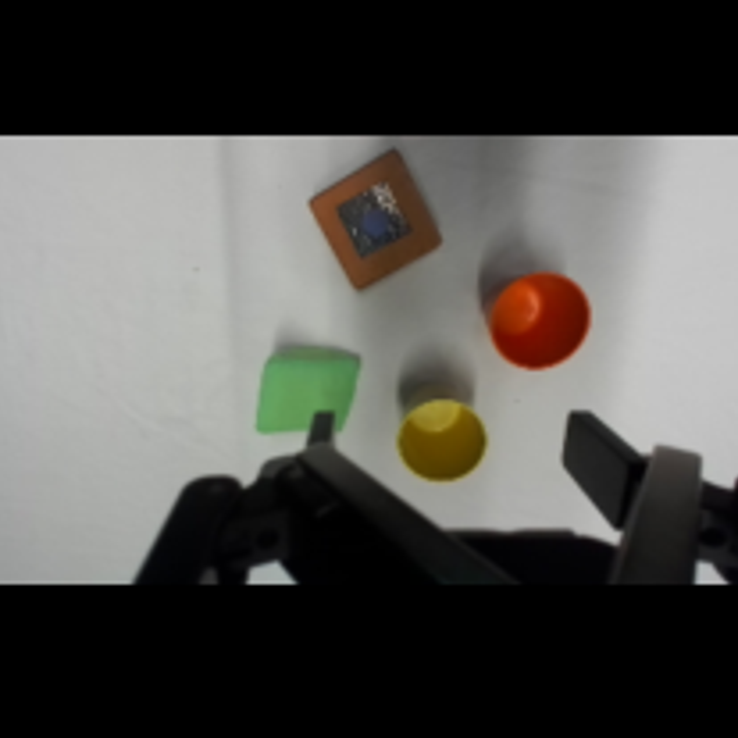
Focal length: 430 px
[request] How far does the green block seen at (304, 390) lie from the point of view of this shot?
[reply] 43 cm.
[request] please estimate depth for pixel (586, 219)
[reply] 41 cm.
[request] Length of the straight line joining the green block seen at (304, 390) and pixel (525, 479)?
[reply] 27 cm.
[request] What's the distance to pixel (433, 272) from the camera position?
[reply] 42 cm.
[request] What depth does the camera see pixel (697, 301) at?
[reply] 42 cm.
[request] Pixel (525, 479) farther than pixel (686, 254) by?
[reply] 7 cm.
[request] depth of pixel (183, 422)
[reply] 48 cm.
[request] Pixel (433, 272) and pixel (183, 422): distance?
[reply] 32 cm.
